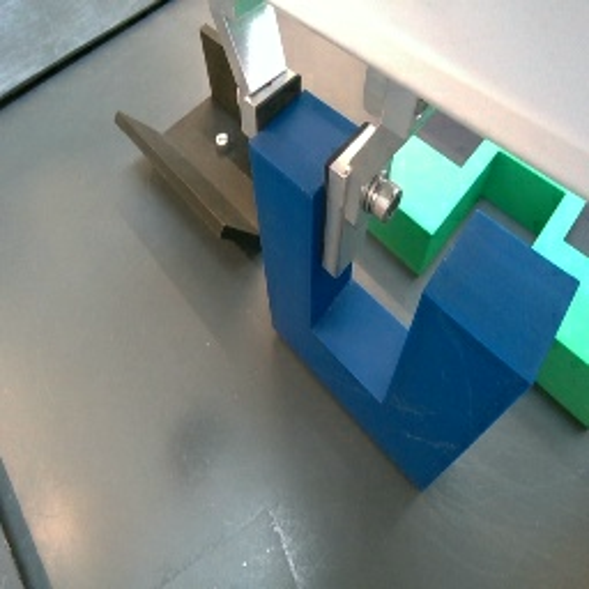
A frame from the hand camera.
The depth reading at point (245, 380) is 20.0cm.
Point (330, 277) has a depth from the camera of 16.0cm.
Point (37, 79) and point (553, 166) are 42.1cm apart.
